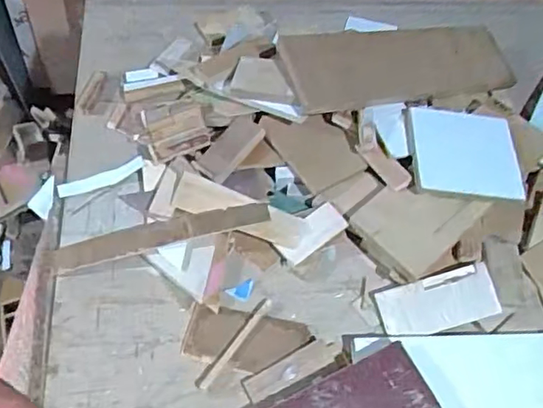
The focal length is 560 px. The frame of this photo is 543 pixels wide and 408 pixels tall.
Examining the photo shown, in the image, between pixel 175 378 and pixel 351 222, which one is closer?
pixel 175 378

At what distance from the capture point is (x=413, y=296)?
680 millimetres

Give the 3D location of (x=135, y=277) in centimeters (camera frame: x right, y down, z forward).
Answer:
(-16.8, 9.1, 69.2)

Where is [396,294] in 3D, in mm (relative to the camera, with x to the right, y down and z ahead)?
(151, 109, 678)

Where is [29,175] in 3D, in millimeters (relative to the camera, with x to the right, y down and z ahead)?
(-644, -76, 1493)

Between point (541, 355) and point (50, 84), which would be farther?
point (50, 84)

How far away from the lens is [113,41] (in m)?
0.90

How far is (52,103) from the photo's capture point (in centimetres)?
162.6

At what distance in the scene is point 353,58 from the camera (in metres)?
0.74

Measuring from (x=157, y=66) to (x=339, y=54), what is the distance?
0.914 feet

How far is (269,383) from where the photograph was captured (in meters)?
0.63

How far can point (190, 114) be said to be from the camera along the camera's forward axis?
771 mm

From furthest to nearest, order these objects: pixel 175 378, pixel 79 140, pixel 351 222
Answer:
pixel 79 140 > pixel 351 222 > pixel 175 378

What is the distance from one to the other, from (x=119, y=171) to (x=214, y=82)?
0.18 m

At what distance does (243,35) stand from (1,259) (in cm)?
96.1

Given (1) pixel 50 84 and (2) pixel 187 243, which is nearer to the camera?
(2) pixel 187 243

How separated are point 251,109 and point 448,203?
0.29 m

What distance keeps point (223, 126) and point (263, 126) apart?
2.28 inches

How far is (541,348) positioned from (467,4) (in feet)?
1.98

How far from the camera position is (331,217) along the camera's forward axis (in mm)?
707

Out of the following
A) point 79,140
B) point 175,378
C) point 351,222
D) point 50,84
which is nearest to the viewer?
point 175,378

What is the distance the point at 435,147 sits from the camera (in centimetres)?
72.8

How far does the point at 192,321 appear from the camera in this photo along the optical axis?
66.5 cm
